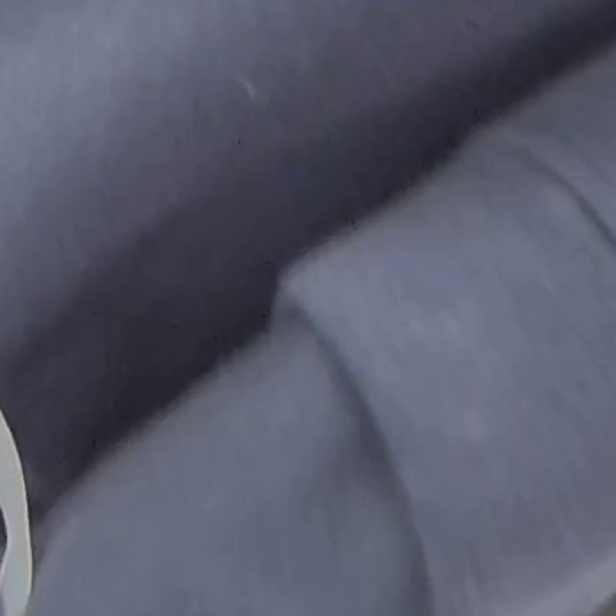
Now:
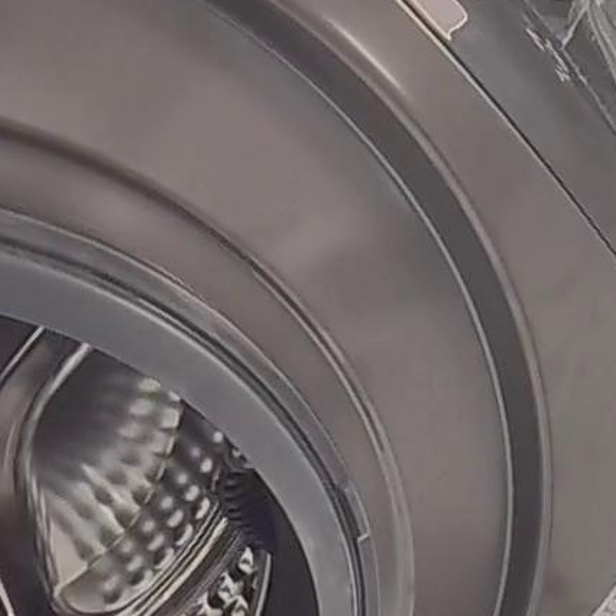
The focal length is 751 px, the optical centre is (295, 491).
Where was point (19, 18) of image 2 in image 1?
out of view
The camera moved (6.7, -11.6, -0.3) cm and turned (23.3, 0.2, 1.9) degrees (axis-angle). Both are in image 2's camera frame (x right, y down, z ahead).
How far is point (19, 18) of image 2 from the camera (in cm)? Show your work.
Same point in image 1: out of view, so can't triangulate
Estimated depth ≈ 13.6 cm
